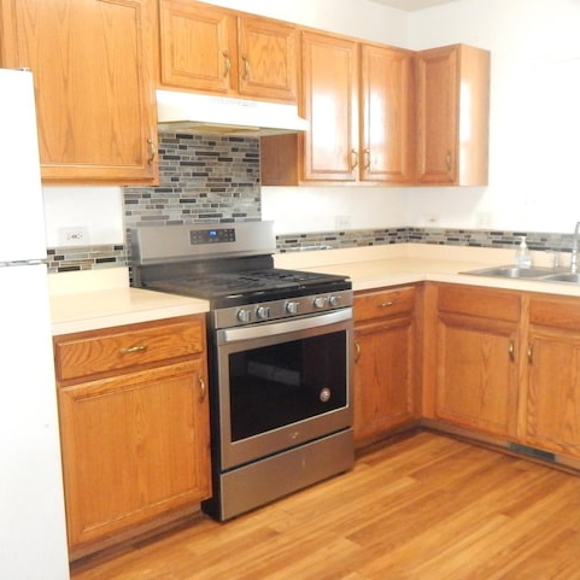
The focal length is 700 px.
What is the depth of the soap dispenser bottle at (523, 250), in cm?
379.3
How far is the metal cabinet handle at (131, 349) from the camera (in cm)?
247.5
